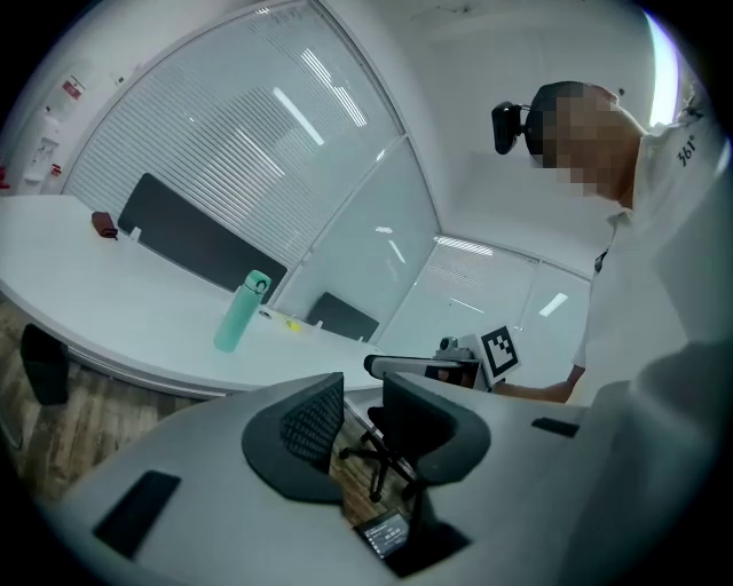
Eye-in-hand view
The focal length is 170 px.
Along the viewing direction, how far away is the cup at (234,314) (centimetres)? 36.4 centimetres
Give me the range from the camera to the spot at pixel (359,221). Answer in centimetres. 113.0 centimetres
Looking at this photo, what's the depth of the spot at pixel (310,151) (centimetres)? 74.0 centimetres
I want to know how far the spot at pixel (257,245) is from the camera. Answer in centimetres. 75.0 centimetres
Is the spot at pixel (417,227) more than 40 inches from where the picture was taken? Yes
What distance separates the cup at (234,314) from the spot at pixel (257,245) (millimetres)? 521 millimetres
